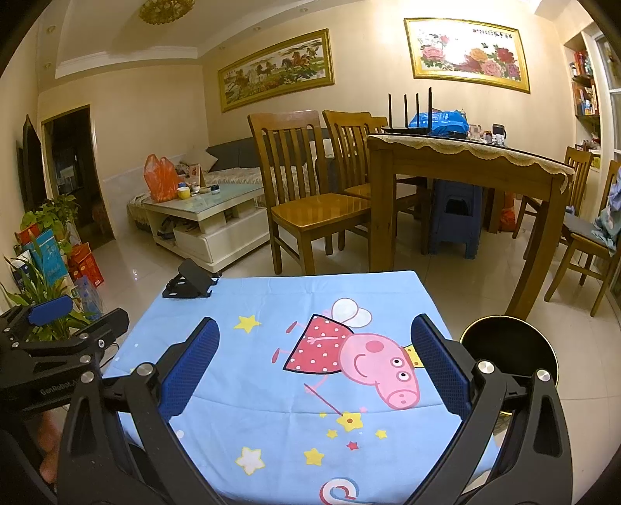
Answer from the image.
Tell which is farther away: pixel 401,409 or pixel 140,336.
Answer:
Pixel 140,336.
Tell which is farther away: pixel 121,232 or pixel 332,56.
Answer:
Pixel 121,232.
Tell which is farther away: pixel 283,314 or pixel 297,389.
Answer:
Pixel 283,314.
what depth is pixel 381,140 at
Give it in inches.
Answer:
About 31 inches.
